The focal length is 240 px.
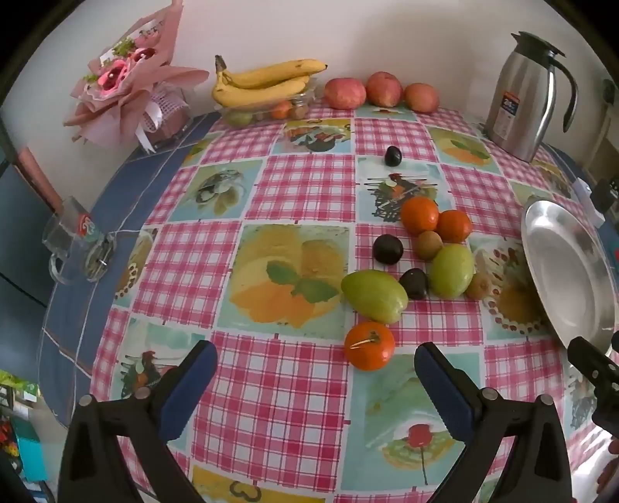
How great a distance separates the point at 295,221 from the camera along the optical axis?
24.8 centimetres

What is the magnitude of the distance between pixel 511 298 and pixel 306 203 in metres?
0.25

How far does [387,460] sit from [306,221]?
9.27 inches

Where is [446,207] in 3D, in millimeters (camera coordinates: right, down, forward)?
(156, -77, 240)

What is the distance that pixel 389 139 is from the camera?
12.07 inches

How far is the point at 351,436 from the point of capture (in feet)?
0.48

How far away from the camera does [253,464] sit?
0.14 m

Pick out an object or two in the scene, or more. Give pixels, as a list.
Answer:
- pink bouquet [128,77]
- glass mug [74,244]

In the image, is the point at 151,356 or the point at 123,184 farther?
the point at 123,184

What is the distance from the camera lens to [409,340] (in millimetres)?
178

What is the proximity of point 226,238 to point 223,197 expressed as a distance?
0.07m

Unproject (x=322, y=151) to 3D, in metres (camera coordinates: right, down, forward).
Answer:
(0.013, -0.171, 0.305)

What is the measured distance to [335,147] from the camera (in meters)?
0.31

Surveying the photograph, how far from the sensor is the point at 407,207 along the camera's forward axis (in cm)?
20.9

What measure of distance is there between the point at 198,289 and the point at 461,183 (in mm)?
345

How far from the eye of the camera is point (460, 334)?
17.4 cm

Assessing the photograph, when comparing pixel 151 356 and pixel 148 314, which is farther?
pixel 148 314

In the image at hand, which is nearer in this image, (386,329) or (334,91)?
(386,329)
